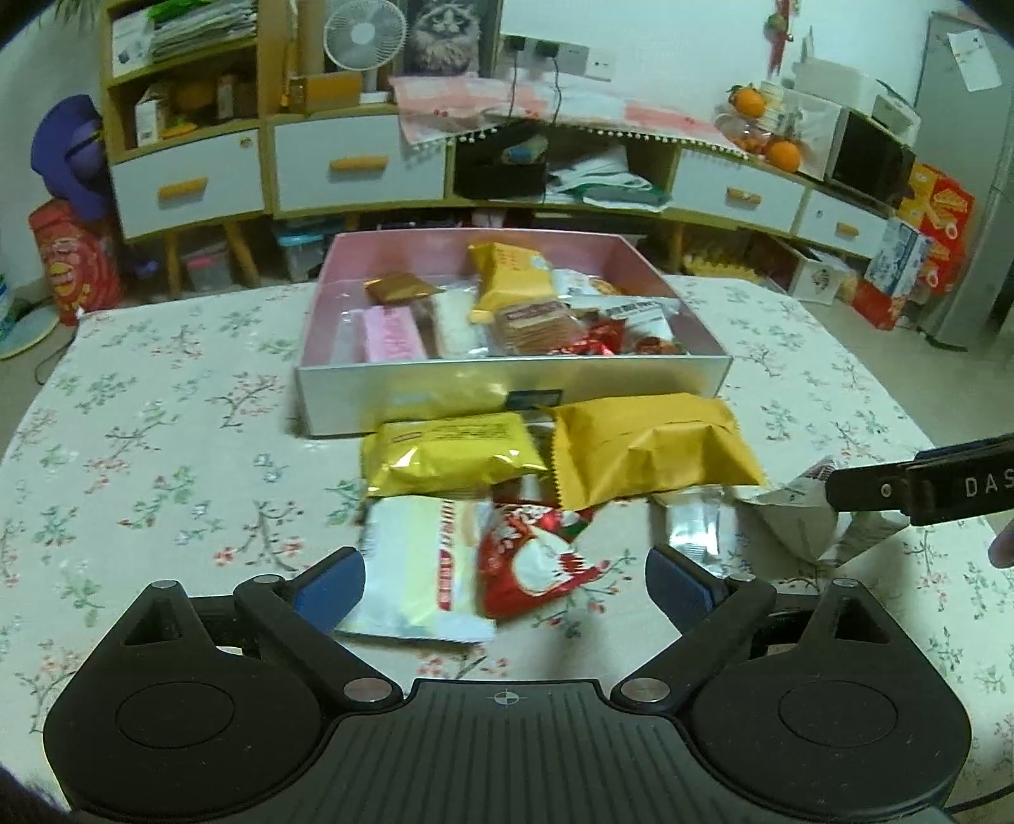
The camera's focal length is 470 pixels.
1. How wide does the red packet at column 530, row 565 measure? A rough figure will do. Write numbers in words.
thirty-nine millimetres
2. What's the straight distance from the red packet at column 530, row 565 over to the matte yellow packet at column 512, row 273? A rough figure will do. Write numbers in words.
two hundred thirteen millimetres
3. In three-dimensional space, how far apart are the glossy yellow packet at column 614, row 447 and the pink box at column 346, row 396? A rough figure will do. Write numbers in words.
one hundred thirty-five millimetres
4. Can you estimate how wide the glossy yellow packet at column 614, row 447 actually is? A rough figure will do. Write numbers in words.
forty-eight millimetres
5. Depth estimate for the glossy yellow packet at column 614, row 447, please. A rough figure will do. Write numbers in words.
two hundred thirteen millimetres
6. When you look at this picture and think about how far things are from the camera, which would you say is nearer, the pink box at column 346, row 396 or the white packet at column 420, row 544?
the white packet
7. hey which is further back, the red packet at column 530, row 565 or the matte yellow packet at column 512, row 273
the matte yellow packet
